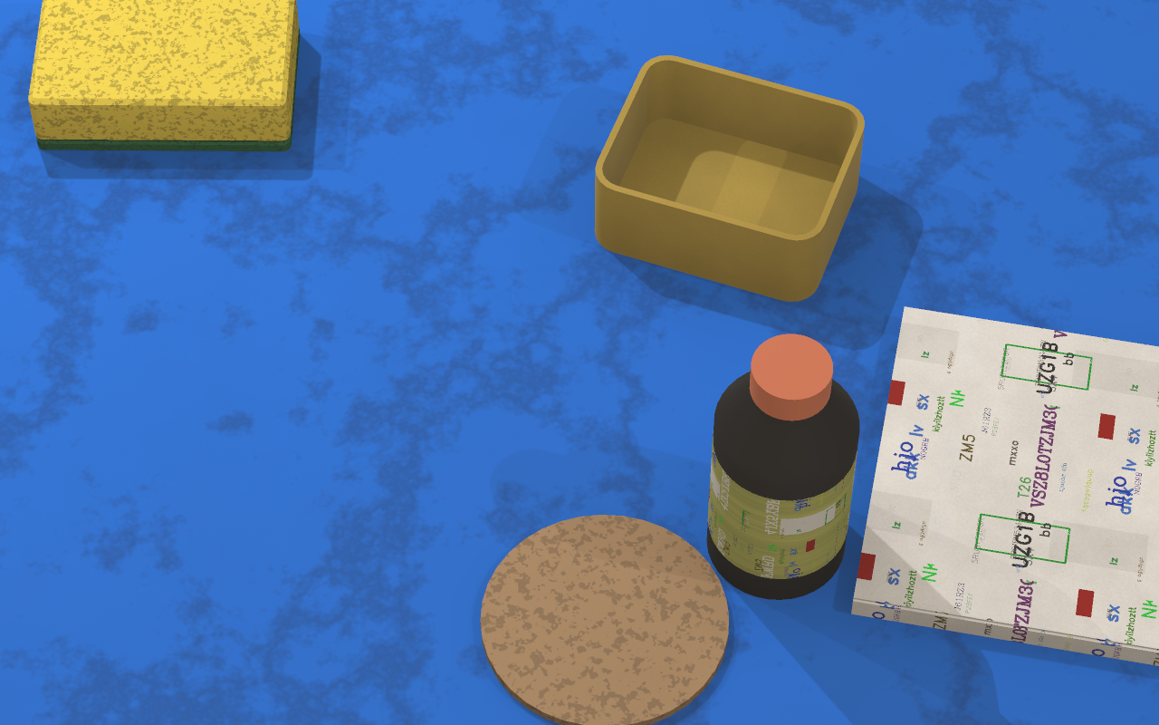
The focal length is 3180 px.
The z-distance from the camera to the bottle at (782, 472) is 1.2 m.
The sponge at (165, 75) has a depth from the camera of 1.4 m.
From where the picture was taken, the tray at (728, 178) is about 1.4 m away.
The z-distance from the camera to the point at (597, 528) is 1.3 m.
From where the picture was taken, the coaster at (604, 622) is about 1.2 m away.
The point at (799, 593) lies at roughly 1.2 m from the camera.
